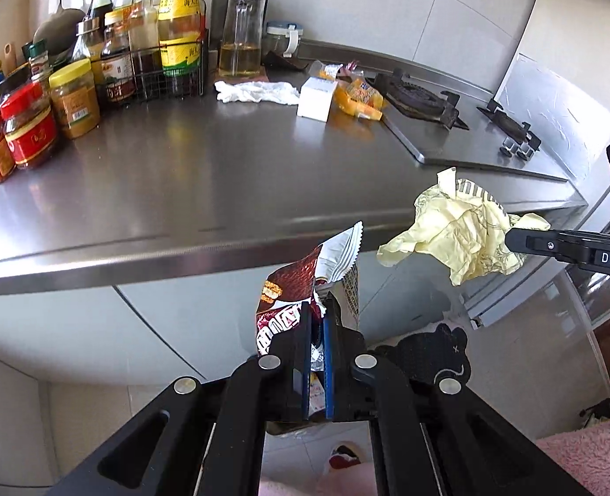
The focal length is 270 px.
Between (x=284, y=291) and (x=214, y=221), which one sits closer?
(x=284, y=291)

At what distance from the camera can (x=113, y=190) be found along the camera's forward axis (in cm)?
22.2

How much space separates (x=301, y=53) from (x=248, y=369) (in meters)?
0.732

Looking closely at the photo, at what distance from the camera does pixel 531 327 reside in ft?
3.762

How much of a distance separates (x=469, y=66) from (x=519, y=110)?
260mm

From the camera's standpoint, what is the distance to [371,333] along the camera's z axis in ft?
2.501

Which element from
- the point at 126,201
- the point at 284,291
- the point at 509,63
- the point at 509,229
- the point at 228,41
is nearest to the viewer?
the point at 284,291

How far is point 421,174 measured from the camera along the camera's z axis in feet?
1.055

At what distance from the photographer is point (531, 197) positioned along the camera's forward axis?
1.227 ft

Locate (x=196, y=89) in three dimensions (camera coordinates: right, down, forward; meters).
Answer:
(-0.180, -0.255, 0.360)

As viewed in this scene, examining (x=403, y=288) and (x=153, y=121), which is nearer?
(x=153, y=121)

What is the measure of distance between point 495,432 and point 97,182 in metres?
0.347

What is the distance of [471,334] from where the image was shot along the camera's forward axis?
108.3 centimetres

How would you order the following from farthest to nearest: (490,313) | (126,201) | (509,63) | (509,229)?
(490,313), (509,63), (126,201), (509,229)

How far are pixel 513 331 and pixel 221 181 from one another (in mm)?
1594

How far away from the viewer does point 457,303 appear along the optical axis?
46.21 inches

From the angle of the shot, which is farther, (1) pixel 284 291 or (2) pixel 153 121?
(2) pixel 153 121

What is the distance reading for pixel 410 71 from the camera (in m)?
0.665

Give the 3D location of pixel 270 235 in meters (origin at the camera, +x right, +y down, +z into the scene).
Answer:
(-0.028, -0.010, 0.221)

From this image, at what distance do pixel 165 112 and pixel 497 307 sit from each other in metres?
1.338

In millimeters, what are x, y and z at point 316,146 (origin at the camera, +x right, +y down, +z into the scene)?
(14, -124, 315)

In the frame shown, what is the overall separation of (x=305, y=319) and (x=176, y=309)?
0.937 feet

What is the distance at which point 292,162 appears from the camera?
28.5 centimetres
